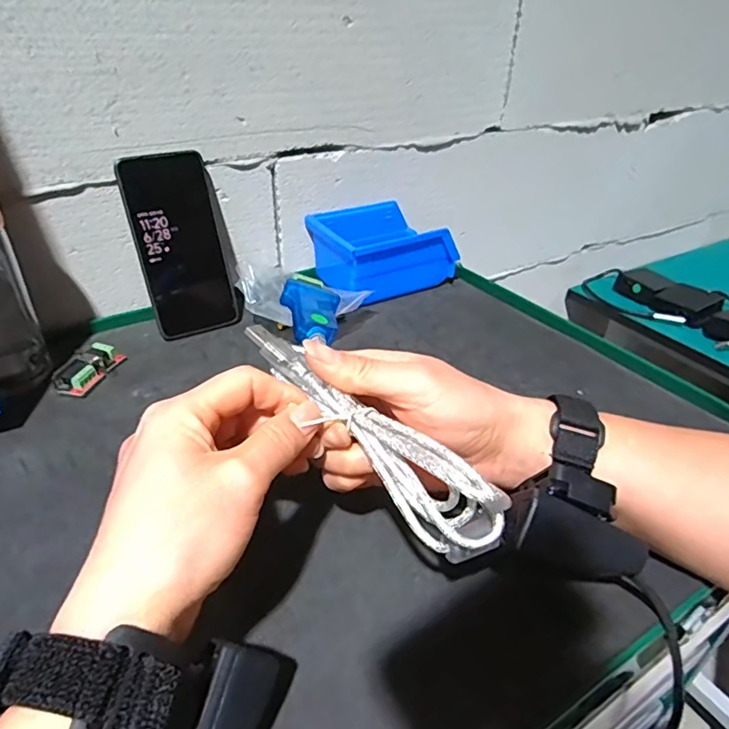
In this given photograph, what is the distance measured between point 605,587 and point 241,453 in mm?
217

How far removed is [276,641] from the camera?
0.27 meters

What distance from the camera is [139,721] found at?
158mm

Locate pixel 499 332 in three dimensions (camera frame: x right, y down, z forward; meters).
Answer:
(0.132, -0.031, 0.525)

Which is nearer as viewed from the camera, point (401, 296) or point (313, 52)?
point (313, 52)

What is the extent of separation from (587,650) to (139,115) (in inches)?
19.80

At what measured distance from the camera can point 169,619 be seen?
17.9 centimetres

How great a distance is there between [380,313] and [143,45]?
31.0 cm

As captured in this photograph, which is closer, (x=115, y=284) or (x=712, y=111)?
(x=115, y=284)

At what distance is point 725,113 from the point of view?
0.92 meters

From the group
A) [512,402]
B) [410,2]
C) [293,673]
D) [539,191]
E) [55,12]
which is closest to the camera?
[293,673]

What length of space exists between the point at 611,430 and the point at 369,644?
0.17m

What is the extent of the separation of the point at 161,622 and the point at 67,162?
1.343 feet

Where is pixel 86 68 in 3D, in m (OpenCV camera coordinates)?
(-0.220, -0.234, 0.420)

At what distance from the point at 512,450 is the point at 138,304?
1.317ft

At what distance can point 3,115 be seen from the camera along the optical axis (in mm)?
405

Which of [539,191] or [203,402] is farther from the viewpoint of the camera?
[539,191]

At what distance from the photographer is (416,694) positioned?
24.7 cm

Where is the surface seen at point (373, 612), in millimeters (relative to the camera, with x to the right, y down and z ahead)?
(5, 131, 280)

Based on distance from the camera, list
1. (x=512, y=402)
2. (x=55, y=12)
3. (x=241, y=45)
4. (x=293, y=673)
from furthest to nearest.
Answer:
(x=241, y=45)
(x=55, y=12)
(x=512, y=402)
(x=293, y=673)

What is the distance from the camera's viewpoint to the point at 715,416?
42.3cm

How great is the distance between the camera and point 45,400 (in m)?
0.43

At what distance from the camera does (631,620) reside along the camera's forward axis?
28.2cm
